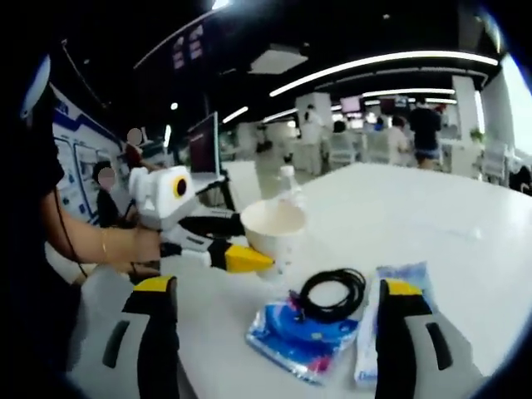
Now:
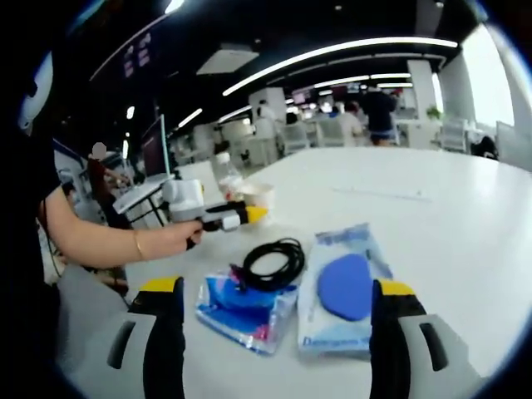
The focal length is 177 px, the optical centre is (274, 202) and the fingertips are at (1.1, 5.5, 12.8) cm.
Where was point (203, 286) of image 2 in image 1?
[260, 312]
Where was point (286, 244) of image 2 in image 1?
[347, 275]
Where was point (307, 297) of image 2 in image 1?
[366, 333]
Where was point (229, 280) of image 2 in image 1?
[285, 307]
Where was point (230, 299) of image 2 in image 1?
[288, 329]
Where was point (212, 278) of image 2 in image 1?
[271, 305]
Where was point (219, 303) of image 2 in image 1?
[275, 331]
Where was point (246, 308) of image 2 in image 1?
[307, 342]
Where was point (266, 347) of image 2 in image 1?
[320, 378]
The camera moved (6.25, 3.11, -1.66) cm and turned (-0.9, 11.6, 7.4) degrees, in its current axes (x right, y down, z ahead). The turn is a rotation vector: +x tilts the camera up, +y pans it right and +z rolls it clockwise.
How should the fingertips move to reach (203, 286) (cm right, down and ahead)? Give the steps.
Match in image 1: (260, 312)
Lens distortion: too large to triangulate
Depth by eye ≈ 22.7 cm
Right of the camera ≈ -10.7 cm
Down from the camera ≈ 12.4 cm
From the fingertips = (right, down, depth) - fingertips = (-10.7, 12.4, 22.7) - (1.1, 5.5, 12.8) = (-11.8, 6.9, 9.9) cm
Would closing now pinch that exact spot? no
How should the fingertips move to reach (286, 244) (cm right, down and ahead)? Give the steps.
Match in image 1: (347, 275)
Lens distortion: too large to triangulate
Depth by eye ≈ 31.7 cm
Right of the camera ≈ 2.1 cm
Down from the camera ≈ 7.7 cm
From the fingertips = (right, down, depth) - fingertips = (2.1, 7.7, 31.7) - (1.1, 5.5, 12.8) = (1.0, 2.2, 18.9) cm
Would closing now pinch that exact spot? no
